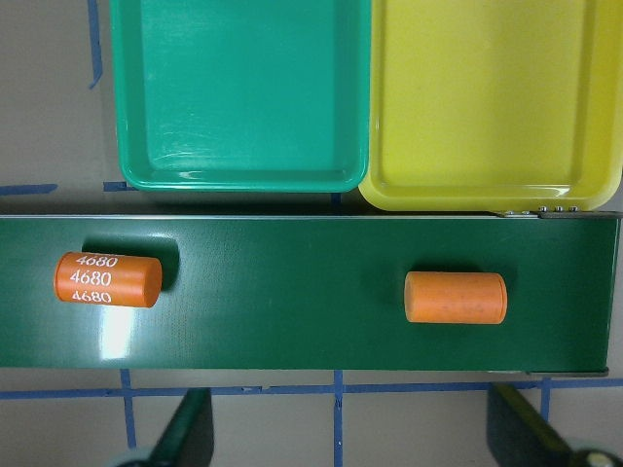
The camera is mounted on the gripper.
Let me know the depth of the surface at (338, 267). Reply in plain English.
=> The camera sees the surface at (338, 267) at a depth of 427 mm.
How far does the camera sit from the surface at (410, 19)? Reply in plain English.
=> The estimated depth of the surface at (410, 19) from the camera is 451 mm.
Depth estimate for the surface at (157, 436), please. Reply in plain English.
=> The camera is separated from the surface at (157, 436) by 533 mm.
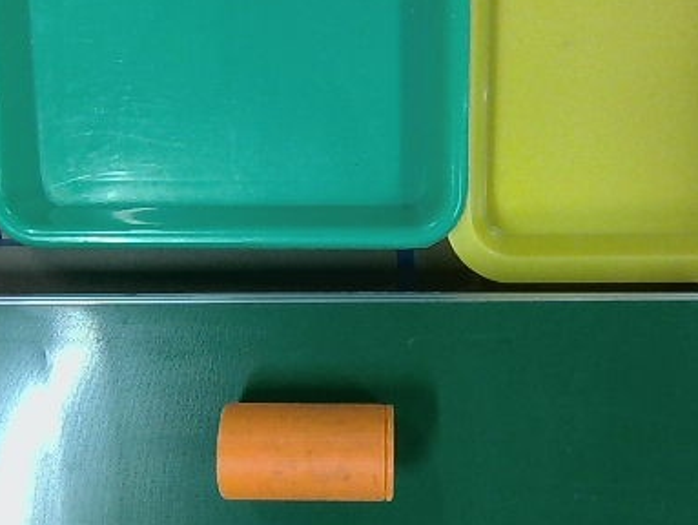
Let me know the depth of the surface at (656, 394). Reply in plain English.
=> The camera sees the surface at (656, 394) at a depth of 406 mm.
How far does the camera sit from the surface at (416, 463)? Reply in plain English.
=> The estimated depth of the surface at (416, 463) from the camera is 416 mm.
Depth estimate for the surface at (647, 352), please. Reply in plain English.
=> The camera is separated from the surface at (647, 352) by 404 mm.
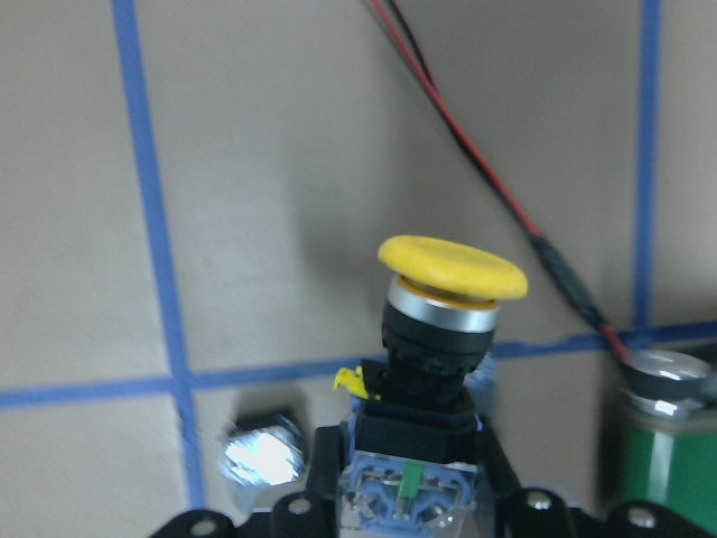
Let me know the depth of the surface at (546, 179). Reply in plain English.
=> The camera sees the surface at (546, 179) at a depth of 257 mm.
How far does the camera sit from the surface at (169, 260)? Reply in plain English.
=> The estimated depth of the surface at (169, 260) from the camera is 253 mm.
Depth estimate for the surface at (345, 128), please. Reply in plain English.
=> The camera is separated from the surface at (345, 128) by 247 mm.
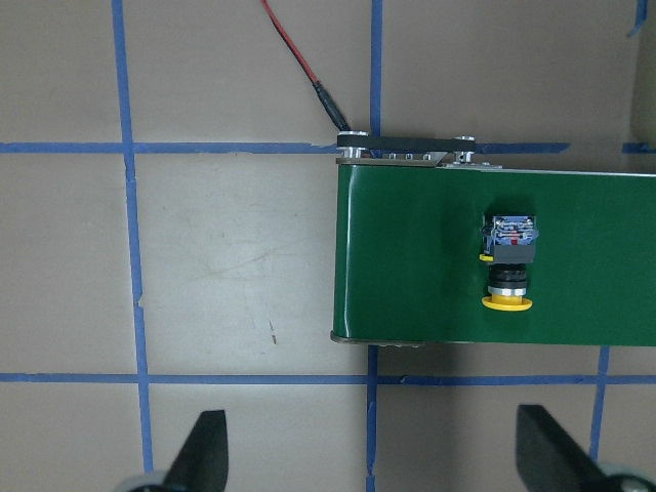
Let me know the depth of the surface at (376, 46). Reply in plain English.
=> The camera sees the surface at (376, 46) at a depth of 443 mm.
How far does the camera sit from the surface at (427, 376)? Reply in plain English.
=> The estimated depth of the surface at (427, 376) from the camera is 499 mm.
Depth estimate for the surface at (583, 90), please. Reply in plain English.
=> The camera is separated from the surface at (583, 90) by 450 mm.
